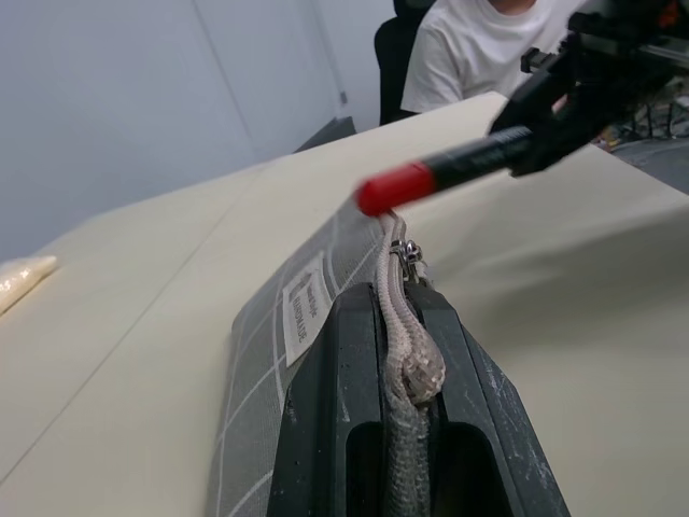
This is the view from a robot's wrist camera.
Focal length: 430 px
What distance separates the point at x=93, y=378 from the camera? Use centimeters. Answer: 29 centimeters.
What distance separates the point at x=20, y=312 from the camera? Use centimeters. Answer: 47 centimeters.
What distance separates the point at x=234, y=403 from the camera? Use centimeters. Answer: 19 centimeters.
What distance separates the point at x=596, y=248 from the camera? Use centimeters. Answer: 23 centimeters.
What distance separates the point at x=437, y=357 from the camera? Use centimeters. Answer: 7 centimeters.
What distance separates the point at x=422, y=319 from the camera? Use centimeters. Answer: 8 centimeters.
